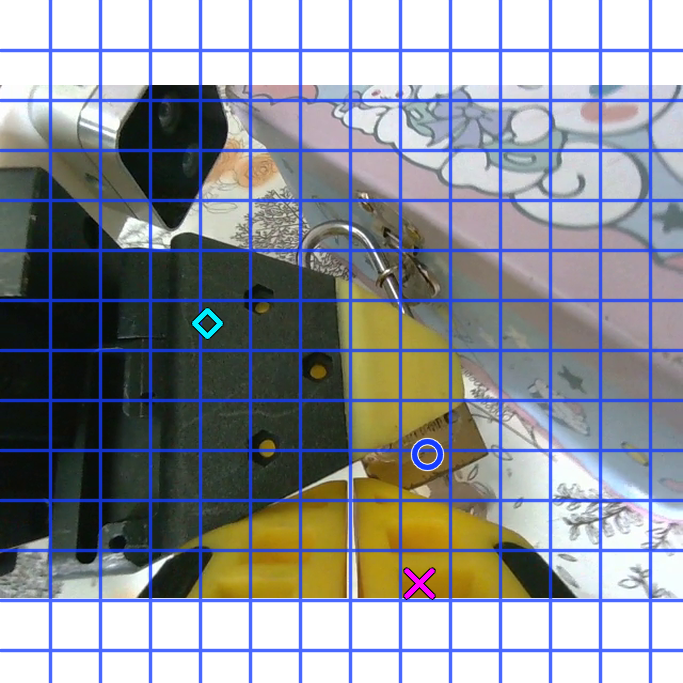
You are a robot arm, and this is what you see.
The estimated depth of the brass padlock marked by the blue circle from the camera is 3.9 inches.
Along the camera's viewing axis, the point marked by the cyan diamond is 3.0 inches out.
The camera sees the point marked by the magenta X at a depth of 2.3 inches.
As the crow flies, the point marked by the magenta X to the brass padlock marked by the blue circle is 1.6 inches.
